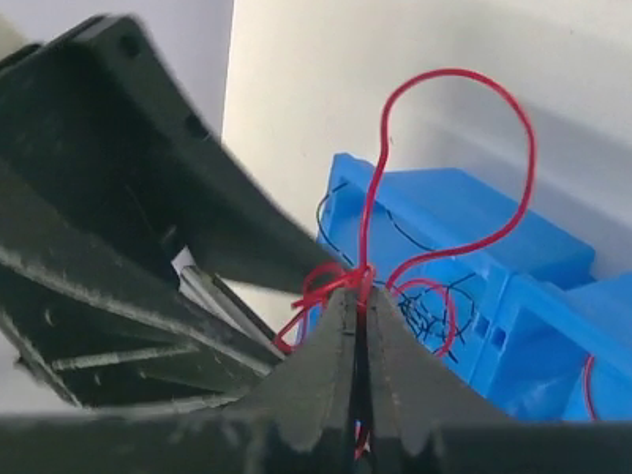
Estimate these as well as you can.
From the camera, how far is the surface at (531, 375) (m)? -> 0.346
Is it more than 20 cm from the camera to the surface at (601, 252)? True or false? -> true
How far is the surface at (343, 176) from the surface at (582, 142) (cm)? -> 15.2
